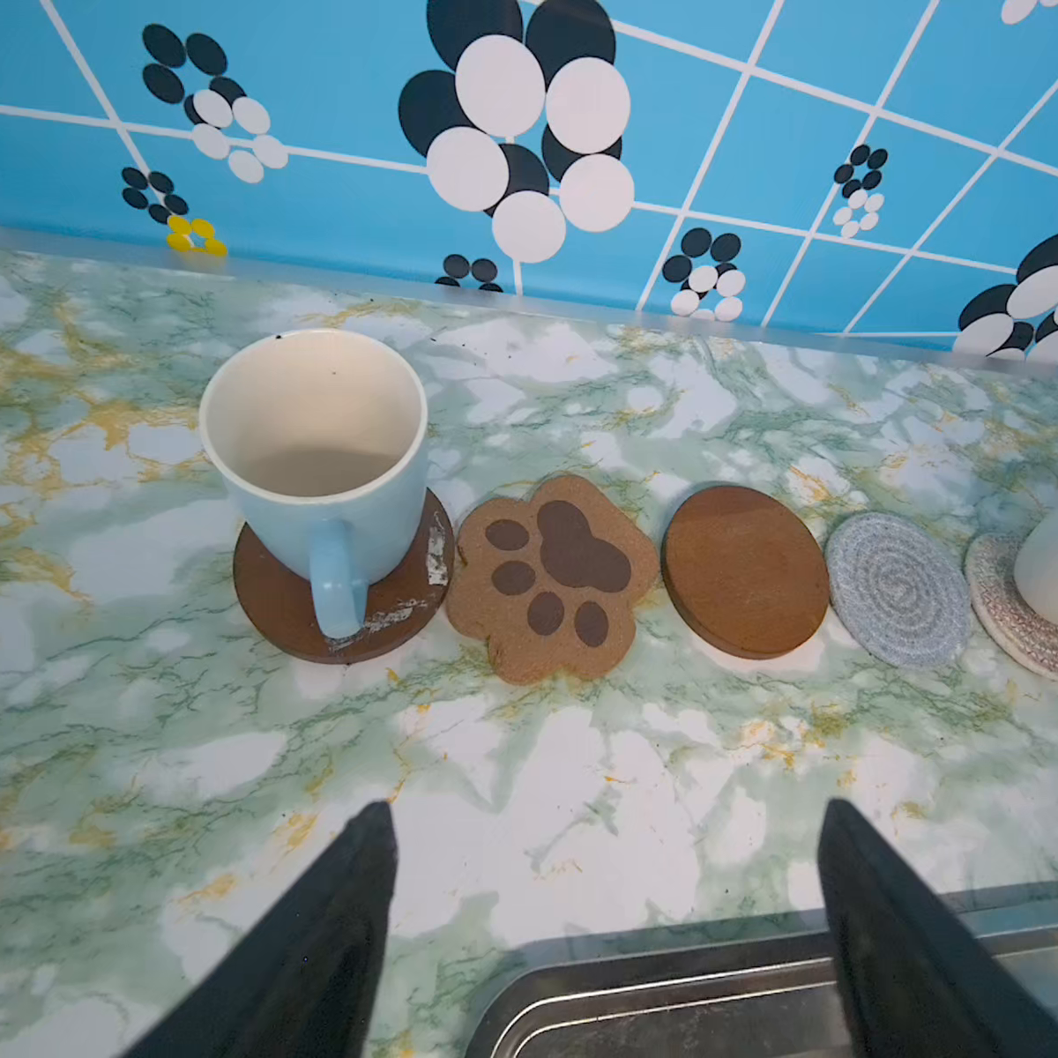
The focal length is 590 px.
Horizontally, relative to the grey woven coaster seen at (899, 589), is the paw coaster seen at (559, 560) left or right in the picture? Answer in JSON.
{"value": "left"}
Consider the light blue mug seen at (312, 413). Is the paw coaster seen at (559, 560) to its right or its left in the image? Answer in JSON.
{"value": "right"}
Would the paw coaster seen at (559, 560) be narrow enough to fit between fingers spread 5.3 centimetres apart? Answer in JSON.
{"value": false}
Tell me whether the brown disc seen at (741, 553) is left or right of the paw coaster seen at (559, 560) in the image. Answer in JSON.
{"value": "right"}
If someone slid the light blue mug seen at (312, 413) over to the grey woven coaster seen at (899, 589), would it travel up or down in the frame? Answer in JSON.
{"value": "down"}
